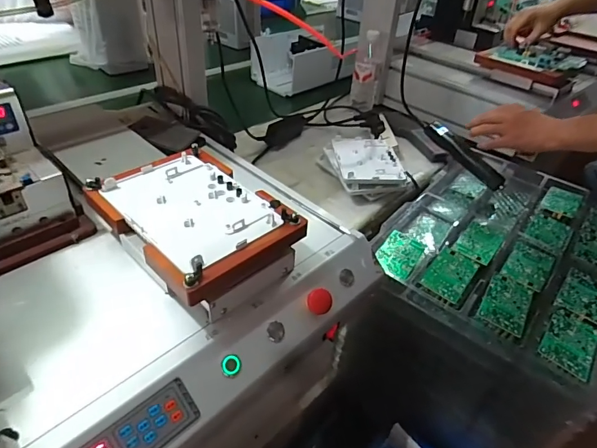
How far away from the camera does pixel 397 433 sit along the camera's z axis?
66.8cm

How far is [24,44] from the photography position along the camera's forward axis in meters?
1.428

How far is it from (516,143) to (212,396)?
66.7 cm

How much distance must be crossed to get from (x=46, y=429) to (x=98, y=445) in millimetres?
45

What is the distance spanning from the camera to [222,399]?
15.87 inches

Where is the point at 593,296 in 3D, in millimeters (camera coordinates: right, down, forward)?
(432, 106, 597)

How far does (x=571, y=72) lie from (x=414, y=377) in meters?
0.751

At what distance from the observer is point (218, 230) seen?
0.447 meters

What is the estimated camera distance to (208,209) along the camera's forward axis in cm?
47.6

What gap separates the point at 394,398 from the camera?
722mm

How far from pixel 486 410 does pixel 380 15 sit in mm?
892

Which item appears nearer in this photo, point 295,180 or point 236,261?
point 236,261

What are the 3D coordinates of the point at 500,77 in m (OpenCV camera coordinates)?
(0.489, -0.353, 0.992)

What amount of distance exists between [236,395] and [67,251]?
0.859 ft

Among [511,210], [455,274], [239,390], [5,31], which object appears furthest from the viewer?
[5,31]

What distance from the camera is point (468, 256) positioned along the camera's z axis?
65.4cm

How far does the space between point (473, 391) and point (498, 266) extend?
0.191 m

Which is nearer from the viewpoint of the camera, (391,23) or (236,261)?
(236,261)

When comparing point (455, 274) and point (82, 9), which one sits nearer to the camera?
point (455, 274)

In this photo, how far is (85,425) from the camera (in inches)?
13.81

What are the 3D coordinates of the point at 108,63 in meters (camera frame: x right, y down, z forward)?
(-0.584, -0.494, 1.295)

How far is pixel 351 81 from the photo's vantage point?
111.1cm

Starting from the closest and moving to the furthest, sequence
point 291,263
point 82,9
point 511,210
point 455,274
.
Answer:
point 291,263 < point 455,274 < point 511,210 < point 82,9
